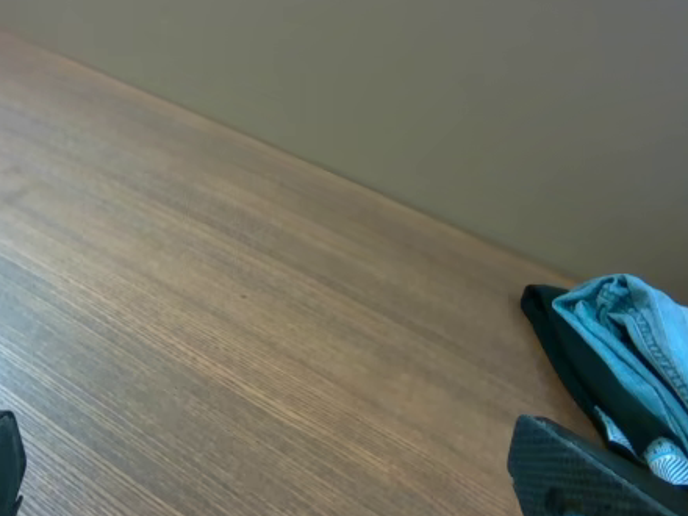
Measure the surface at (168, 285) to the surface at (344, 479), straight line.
18.8 centimeters
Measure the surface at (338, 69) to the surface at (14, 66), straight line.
42.9 centimeters
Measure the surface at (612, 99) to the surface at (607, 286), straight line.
19.4 centimeters
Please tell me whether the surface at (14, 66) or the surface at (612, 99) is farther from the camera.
the surface at (14, 66)
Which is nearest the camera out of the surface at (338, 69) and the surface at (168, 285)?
the surface at (168, 285)
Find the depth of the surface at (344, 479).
29.1 centimeters
